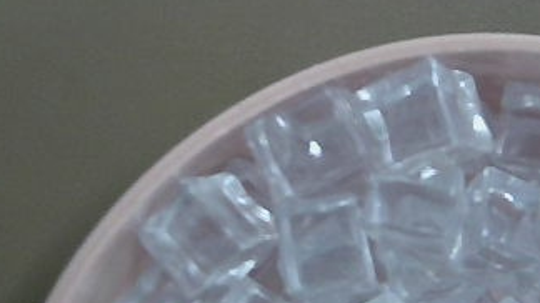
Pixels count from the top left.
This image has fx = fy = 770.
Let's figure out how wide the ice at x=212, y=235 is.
1.0 inches

